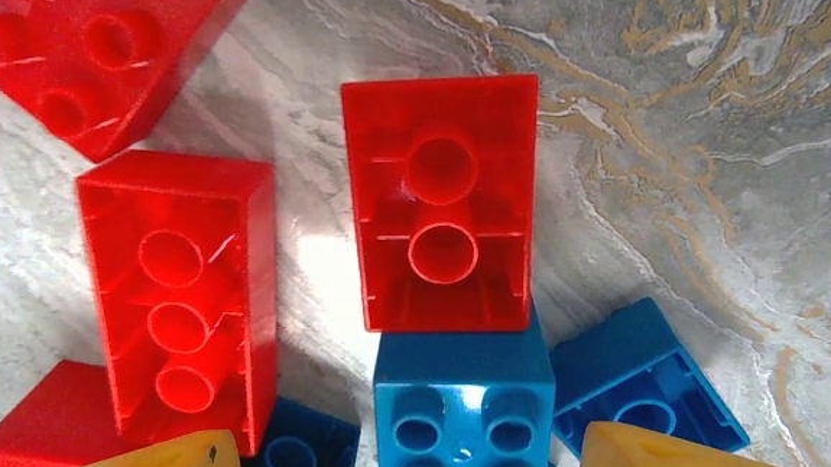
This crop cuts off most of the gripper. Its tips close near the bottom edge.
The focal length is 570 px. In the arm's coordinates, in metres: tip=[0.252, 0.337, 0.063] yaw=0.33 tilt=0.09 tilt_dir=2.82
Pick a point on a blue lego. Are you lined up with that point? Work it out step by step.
Blue lego: at (626, 370)
Spot straight below the gripper: (413, 434)
Gap right in the picture ≈ 0.041 m
Gap up in the picture ≈ 0.001 m
Picture right, in the arm's axes = (cos(yaw), sin(yaw)) = (cos(0.33), sin(0.33)) = (0.946, 0.324)
Picture up, in the arm's axes = (-sin(yaw), cos(yaw)) = (-0.324, 0.946)
Move = gap right * picture right + gap up * picture up = 0.041 * (0.946, 0.324) + 0.001 * (-0.324, 0.946) = (0.038, 0.014) m
Goal = tip + move = (0.252, 0.337) + (0.038, 0.014) = (0.290, 0.351) m
Length of the move = sqrt(0.038^2 + 0.014^2) = 0.040 m
Lined up (within 0.02 m)? 0.040 >= 0.02, so no
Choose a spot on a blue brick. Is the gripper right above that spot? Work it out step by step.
Blue brick: at (463, 399)
Spot straight below the gripper: (413, 434)
Gap right in the picture ≈ 0.008 m
Gap up in the picture ≈ 0.005 m
Picture right, in the arm's axes = (cos(yaw), sin(yaw)) = (cos(0.33), sin(0.33)) = (0.946, 0.324)
Picture up, in the arm's axes = (-sin(yaw), cos(yaw)) = (-0.324, 0.946)
Move = gap right * picture right + gap up * picture up = 0.008 * (0.946, 0.324) + 0.005 * (-0.324, 0.946) = (0.006, 0.007) m
Goal = tip + move = (0.252, 0.337) + (0.006, 0.007) = (0.258, 0.344) m
Length of the move = sqrt(0.006^2 + 0.007^2) = 0.009 m
Lined up (within 0.02 m)? 0.009 < 0.02, so yes
